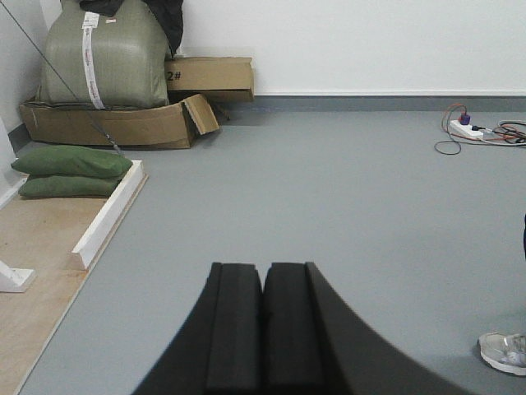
The Euclidean distance from the cardboard box at column 222, row 78 to the green sack at column 52, row 160 measures 3.2 ft.
Edge to edge, the green sack at column 52, row 160 spans 0.4 ft.
Seen from the camera, of the green sack at column 52, row 160 and the cardboard box at column 222, row 78 the further one is the cardboard box.
